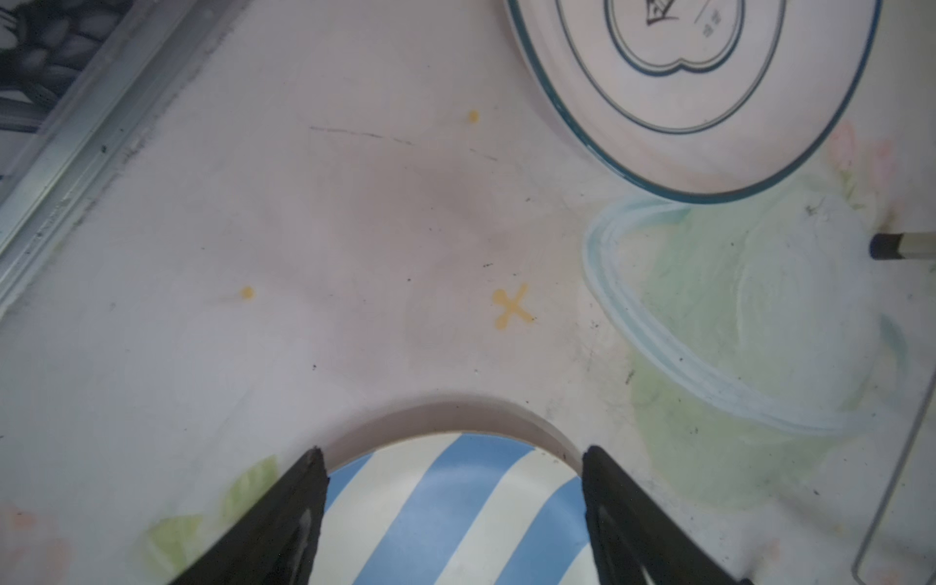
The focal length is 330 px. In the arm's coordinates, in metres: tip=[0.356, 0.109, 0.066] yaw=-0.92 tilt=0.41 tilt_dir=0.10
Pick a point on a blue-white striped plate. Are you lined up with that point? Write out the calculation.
Blue-white striped plate: at (450, 508)
Going straight down, the gripper lands at: (430, 384)
Error right in the picture ≈ 0.008 m
Error up in the picture ≈ -0.059 m
Picture right, in the arm's axes = (cos(yaw), sin(yaw)) = (cos(-0.92), sin(-0.92)) = (0.606, -0.796)
Picture up, in the arm's axes = (-sin(yaw), cos(yaw)) = (0.796, 0.606)
Move = error right × picture right + error up × picture up = 0.008 × (0.606, -0.796) + (-0.059) × (0.796, 0.606) = (-0.042, -0.042) m
Goal = tip + move = (0.356, 0.109) + (-0.042, -0.042) = (0.314, 0.067) m
Distance to move = √((-0.042)² + (-0.042)²) = 0.059 m
Lined up (within 0.02 m)? 0.059 ≥ 0.02, so no
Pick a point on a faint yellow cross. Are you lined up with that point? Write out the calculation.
Faint yellow cross: at (512, 303)
Going straight down, the gripper lands at: (430, 384)
Error right in the picture ≈ 0.039 m
Error up in the picture ≈ 0.035 m
Picture right, in the arm's axes = (cos(yaw), sin(yaw)) = (cos(-0.92), sin(-0.92)) = (0.606, -0.796)
Picture up, in the arm's axes = (-sin(yaw), cos(yaw)) = (0.796, 0.606)
Move = error right × picture right + error up × picture up = 0.039 × (0.606, -0.796) + 0.035 × (0.796, 0.606) = (0.051, -0.010) m
Goal = tip + move = (0.356, 0.109) + (0.051, -0.010) = (0.407, 0.099) m
Distance to move = √(0.051² + (-0.010)²) = 0.052 m
Lined up (within 0.02 m)? 0.052 ≥ 0.02, so no
